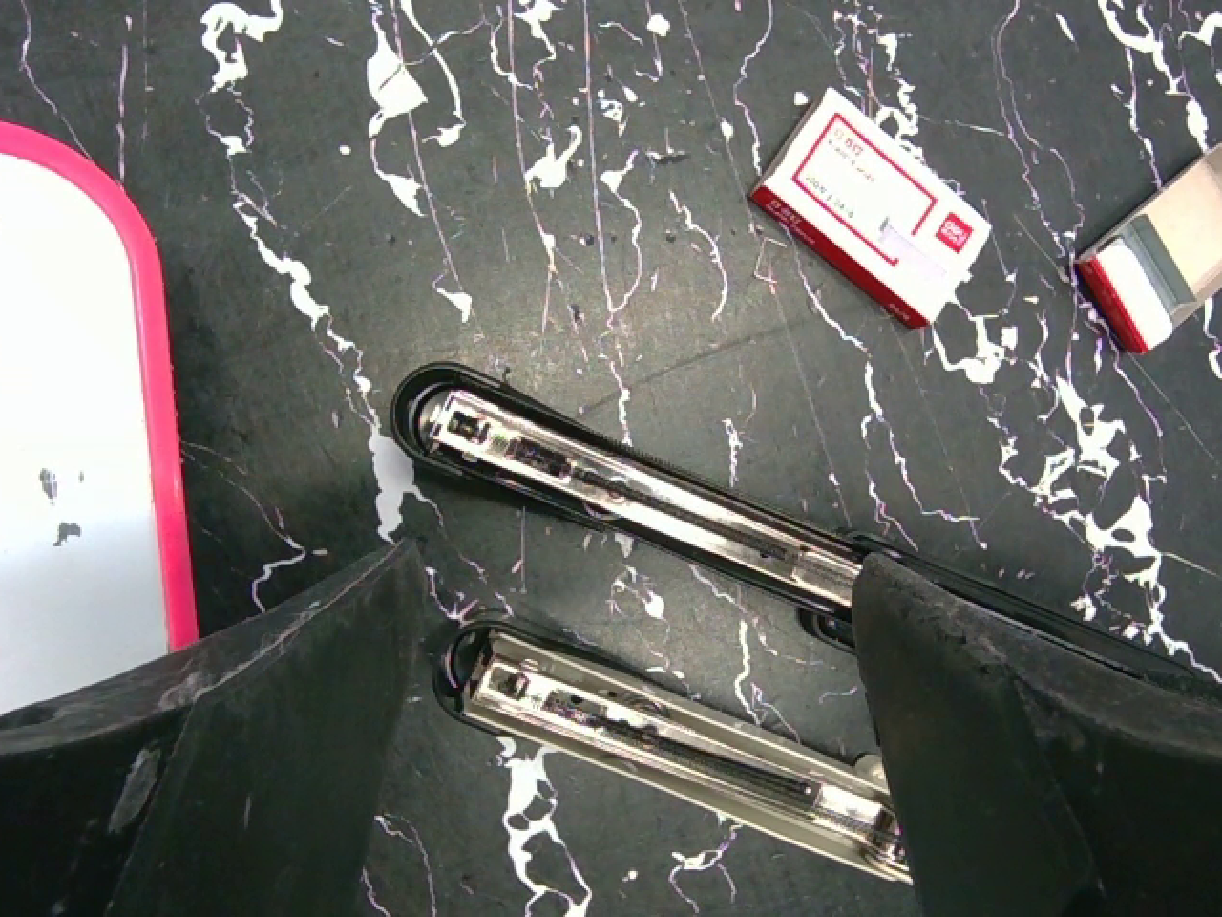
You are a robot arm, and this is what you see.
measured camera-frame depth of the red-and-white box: 24.8 cm
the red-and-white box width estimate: 4.2 cm
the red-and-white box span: 6.9 cm
